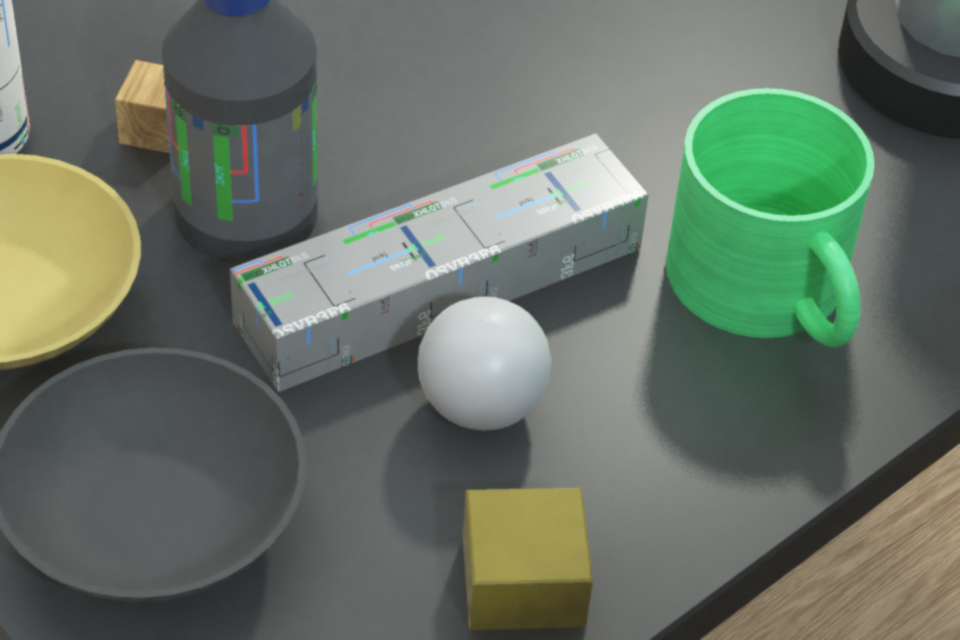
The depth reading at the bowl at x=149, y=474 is 92.1 cm.
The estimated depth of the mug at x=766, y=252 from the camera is 95.3 cm.
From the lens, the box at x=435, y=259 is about 96.5 cm away.
